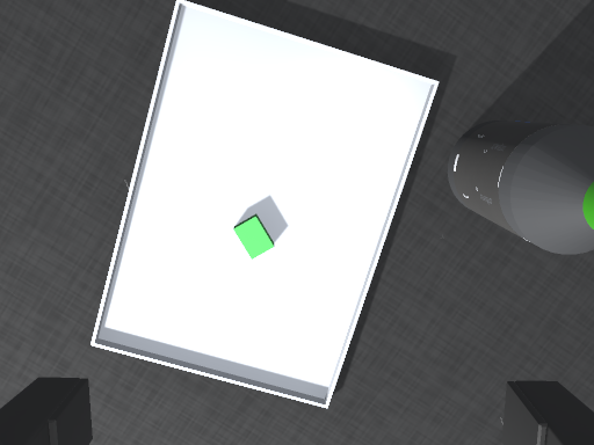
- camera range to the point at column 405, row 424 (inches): 17
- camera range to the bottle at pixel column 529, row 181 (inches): 11
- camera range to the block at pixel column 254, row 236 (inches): 15
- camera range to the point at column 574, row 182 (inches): 10
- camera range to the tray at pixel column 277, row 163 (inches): 15
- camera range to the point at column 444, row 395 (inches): 17
